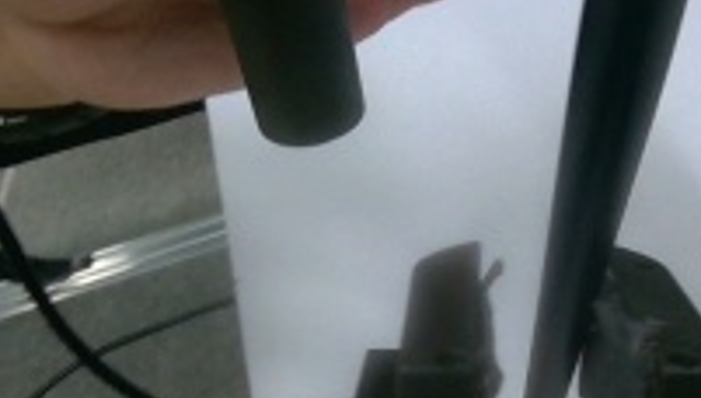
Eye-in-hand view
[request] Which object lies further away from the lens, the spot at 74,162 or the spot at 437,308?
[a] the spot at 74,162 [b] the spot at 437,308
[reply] [a] the spot at 74,162
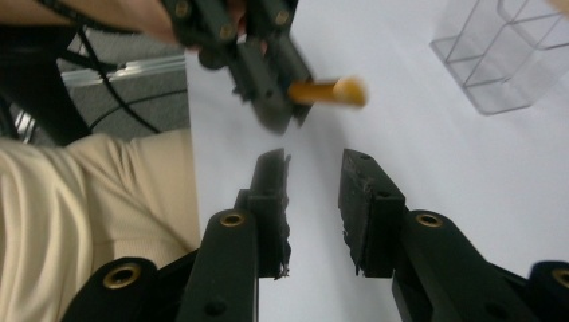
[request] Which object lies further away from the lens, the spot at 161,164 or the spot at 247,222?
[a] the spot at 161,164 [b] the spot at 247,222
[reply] [a] the spot at 161,164
